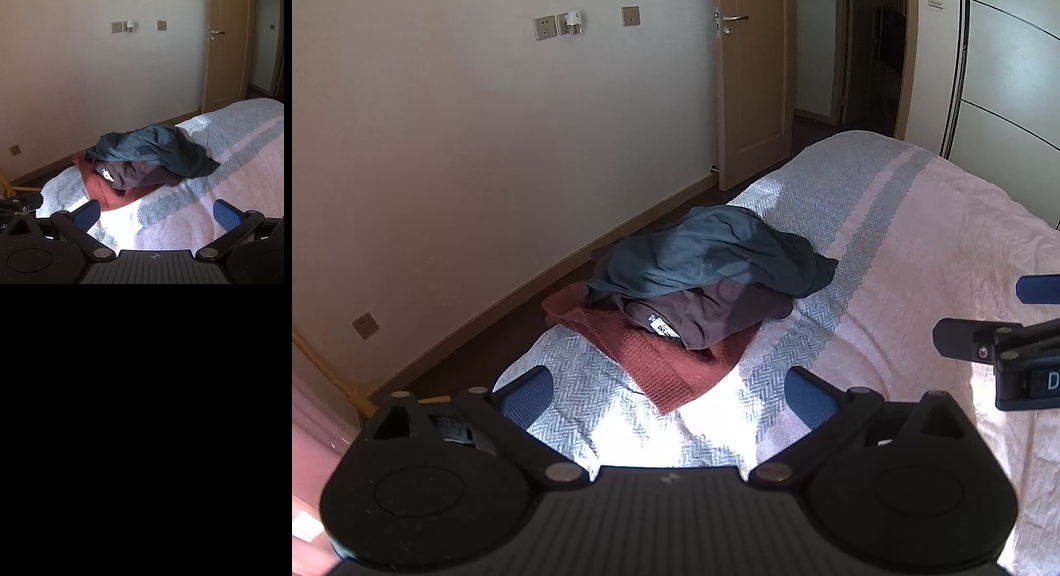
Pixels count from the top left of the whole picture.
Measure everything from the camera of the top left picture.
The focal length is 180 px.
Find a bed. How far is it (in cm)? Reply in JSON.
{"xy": [276, 164], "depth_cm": 61.6}
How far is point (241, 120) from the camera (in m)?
0.80
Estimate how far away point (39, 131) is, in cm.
122.0
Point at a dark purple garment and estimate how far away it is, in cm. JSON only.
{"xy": [141, 173], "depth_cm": 53.7}
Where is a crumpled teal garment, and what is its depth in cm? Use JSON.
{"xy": [153, 149], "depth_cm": 55.7}
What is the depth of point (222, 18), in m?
1.29
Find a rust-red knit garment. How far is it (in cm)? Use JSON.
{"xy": [107, 190], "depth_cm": 50.3}
